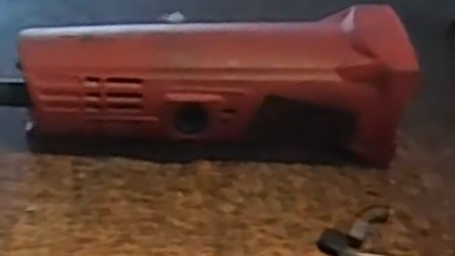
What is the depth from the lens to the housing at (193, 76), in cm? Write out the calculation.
Opposite edges: (25, 83), (418, 83)
Physical size across the line of sight ≈ 20.8 cm
Apparent size = 418 - 25 = 393 px
Focal length ≈ 840 px
Distance from the camera = focal length · physical size / apparent size = 840 · 20.8 / 393 = 44.5 cm
